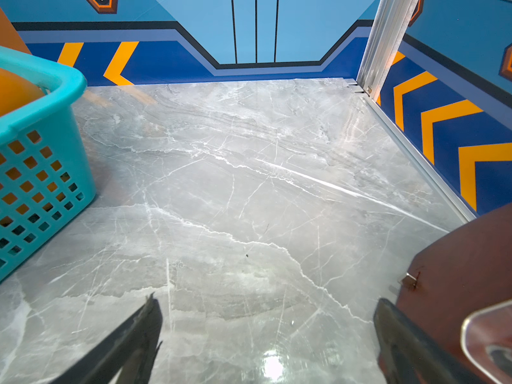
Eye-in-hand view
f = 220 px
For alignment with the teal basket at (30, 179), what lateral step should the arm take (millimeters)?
165 millimeters to the left.
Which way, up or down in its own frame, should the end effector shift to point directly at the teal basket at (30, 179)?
Up.
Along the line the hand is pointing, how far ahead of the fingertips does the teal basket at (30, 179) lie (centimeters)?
Approx. 7.1 centimeters.
